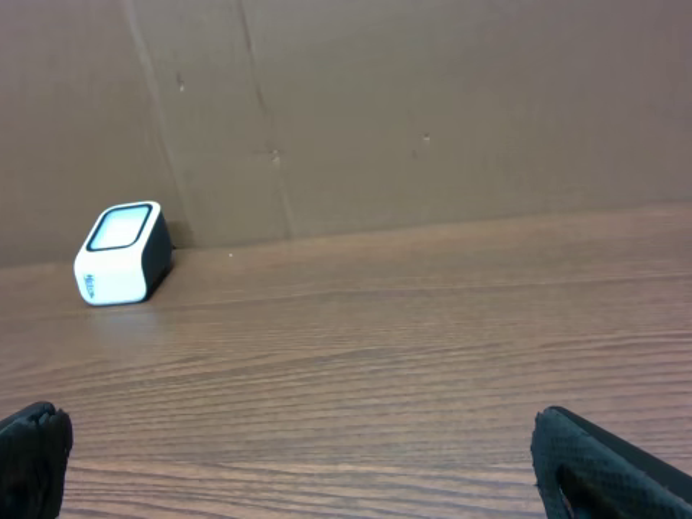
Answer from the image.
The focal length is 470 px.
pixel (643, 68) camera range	52.7 cm
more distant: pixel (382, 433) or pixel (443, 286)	Pixel (443, 286)
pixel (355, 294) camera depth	49.8 cm
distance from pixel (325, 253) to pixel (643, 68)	40.8 cm
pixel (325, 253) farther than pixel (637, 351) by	23.3 cm
